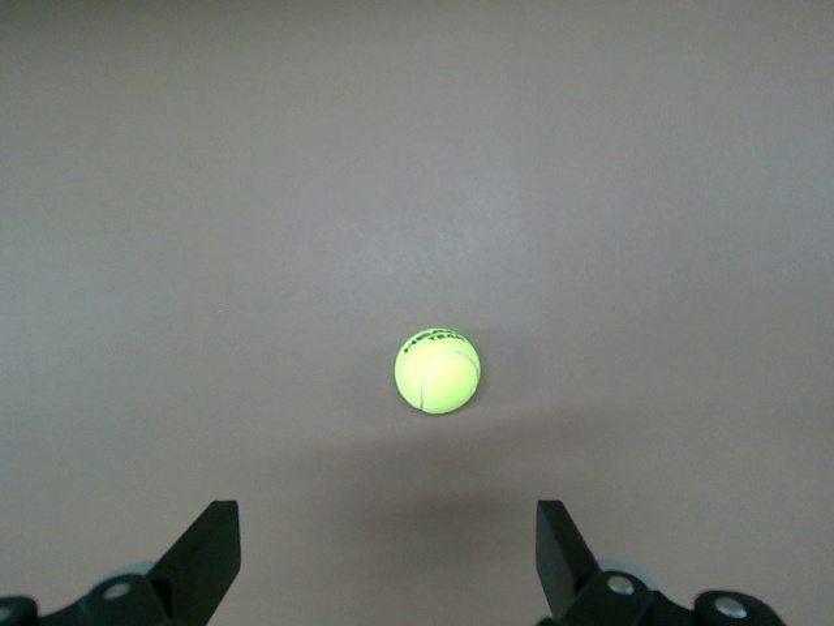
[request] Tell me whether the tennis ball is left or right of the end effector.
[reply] Right
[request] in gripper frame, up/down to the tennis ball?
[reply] 1.0 cm up
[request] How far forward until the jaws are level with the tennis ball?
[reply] About 21.2 cm
